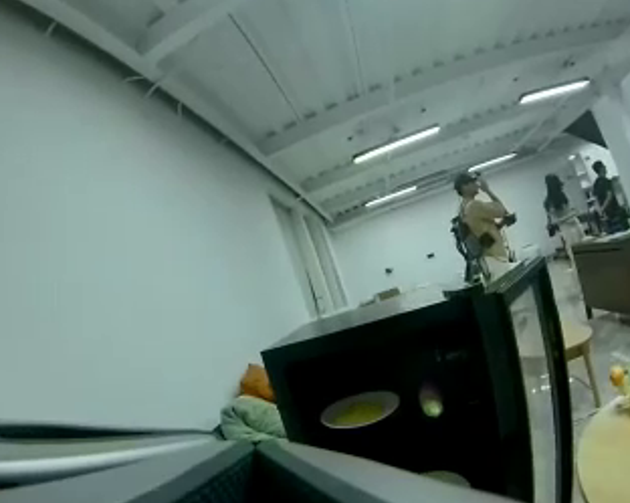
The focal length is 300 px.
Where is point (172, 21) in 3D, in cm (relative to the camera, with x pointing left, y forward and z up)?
(73.7, 143.2, 133.7)

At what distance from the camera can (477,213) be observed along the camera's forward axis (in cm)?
272.5

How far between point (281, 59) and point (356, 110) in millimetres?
1123

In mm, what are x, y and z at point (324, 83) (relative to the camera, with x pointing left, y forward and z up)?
(-119, 2759, 1566)

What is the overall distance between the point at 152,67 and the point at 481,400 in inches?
85.15

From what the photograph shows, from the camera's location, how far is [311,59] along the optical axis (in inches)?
93.58

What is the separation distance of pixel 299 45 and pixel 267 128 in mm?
1104

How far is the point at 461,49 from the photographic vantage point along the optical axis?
2739 millimetres

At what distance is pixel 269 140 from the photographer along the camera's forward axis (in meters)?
3.343

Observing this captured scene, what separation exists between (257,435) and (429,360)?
0.842 meters

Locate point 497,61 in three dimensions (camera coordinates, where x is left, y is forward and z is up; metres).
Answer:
(-1.914, 2.810, 1.974)

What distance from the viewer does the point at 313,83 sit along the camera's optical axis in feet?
8.849

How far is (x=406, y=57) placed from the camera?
2.695 meters

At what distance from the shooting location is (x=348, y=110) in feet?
10.399

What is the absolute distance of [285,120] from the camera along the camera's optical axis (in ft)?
10.331

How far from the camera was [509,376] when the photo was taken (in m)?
0.387

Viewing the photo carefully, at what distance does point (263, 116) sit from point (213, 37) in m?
1.150
